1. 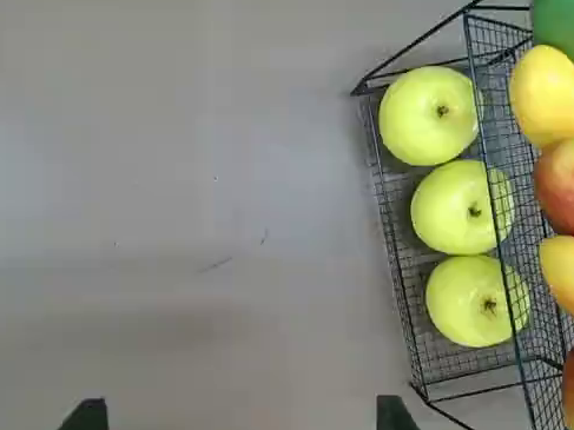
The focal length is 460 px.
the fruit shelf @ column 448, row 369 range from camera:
59.5 centimetres
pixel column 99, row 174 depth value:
57.8 centimetres
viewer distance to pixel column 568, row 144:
38.5 centimetres
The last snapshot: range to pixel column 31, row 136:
57.3 centimetres
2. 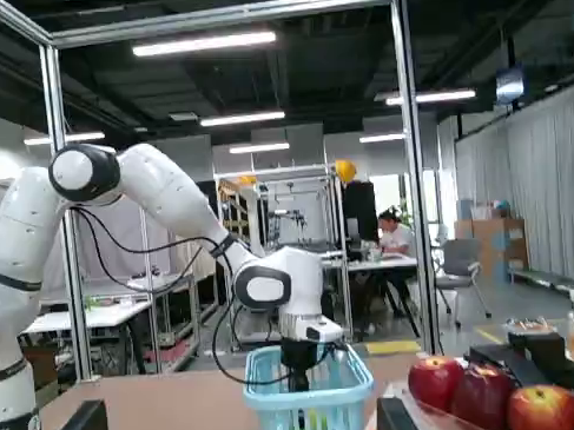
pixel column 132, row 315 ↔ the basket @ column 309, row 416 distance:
226.9 centimetres
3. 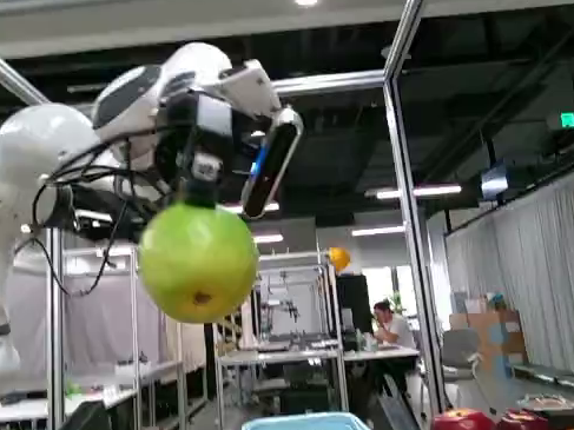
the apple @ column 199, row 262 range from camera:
32.4 centimetres
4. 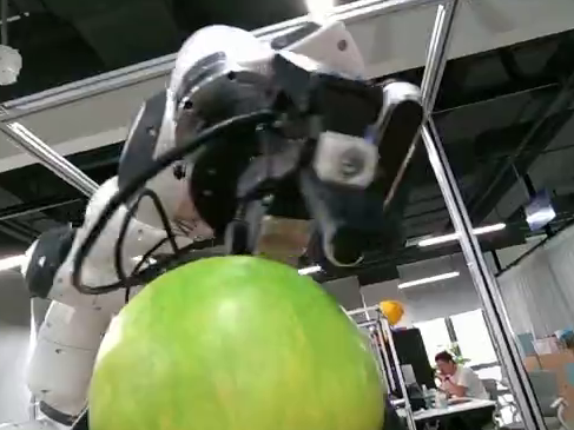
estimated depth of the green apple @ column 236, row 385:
9.7 centimetres
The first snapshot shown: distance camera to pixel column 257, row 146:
58.8 centimetres
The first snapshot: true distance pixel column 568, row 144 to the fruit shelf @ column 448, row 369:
33.5 centimetres
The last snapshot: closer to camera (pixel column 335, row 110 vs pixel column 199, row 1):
pixel column 335, row 110
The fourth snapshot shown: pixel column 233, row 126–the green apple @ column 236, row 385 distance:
14.9 centimetres
